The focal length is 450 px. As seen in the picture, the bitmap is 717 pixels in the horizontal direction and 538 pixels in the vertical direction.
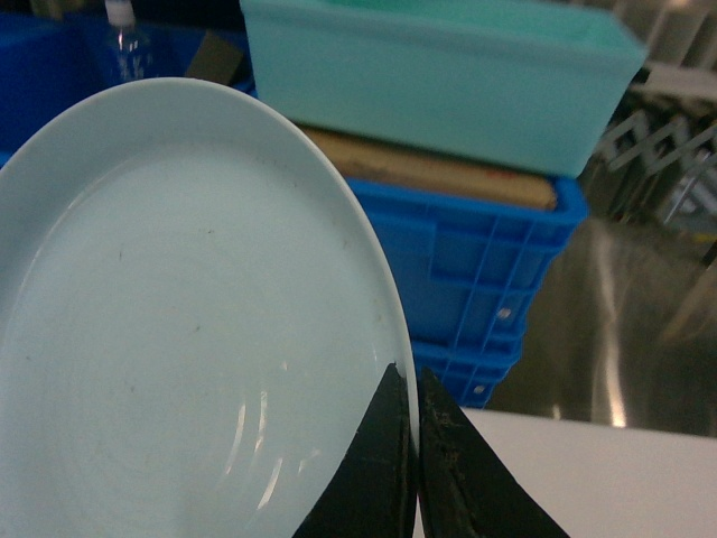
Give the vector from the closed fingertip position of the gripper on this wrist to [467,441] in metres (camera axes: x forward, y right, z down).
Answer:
(-0.026, 0.008, 0.004)

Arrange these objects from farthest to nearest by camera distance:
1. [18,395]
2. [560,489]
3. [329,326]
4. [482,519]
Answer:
[560,489]
[18,395]
[329,326]
[482,519]

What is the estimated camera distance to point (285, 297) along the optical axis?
0.12 metres

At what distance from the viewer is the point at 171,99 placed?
120 mm

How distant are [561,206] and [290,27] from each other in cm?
26.2

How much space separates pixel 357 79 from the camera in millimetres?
374

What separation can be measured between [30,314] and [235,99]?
0.11m

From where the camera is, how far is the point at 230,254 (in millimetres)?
127

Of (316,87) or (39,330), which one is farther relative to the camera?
(316,87)

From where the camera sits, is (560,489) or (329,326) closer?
(329,326)

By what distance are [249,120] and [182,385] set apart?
0.07m

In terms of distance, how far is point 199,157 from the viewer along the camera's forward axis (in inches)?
5.23

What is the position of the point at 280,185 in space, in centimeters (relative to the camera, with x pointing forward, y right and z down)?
(12.1, -2.3, -2.6)

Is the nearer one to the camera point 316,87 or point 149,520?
point 149,520

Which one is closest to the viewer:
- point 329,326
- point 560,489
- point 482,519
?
point 482,519

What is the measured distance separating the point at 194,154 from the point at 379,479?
0.355 ft

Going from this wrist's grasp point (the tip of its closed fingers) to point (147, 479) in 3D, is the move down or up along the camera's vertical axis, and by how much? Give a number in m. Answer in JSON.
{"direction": "down", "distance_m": 0.032}

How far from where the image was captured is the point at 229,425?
0.12m

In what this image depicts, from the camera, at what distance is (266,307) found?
0.12m

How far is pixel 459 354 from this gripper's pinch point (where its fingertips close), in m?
0.34

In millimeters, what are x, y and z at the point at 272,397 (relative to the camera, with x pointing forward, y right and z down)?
(116, -24, 30)

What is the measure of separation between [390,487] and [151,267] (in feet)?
0.34

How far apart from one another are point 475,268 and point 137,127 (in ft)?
0.95

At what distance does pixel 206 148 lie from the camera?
0.428 ft

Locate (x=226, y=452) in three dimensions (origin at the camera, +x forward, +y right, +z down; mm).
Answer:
(118, -36, 45)

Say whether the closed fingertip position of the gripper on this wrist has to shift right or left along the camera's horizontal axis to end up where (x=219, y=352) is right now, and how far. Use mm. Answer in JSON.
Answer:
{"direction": "left", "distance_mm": 49}

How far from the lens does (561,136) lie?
0.36m
